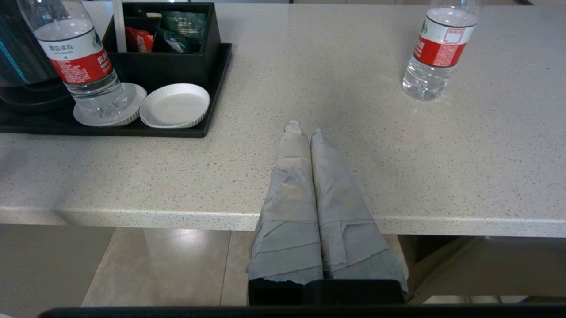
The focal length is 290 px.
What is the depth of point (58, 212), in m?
0.330
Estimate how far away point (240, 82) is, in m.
0.470
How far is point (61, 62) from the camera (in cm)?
35.0
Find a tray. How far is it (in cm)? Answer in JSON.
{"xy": [55, 123], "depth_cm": 41.0}
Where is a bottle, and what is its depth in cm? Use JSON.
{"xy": [451, 20], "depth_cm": 35.7}
